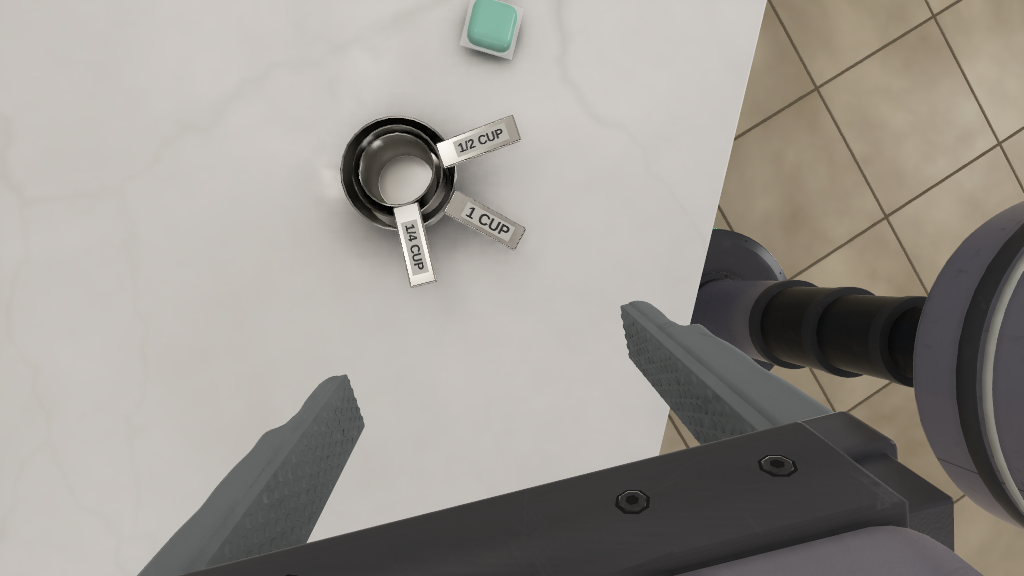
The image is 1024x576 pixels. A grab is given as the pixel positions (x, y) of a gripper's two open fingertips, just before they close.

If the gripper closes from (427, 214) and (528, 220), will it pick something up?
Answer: No

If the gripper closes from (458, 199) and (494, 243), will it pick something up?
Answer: No

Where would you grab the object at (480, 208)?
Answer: [[470, 248], [489, 197]]

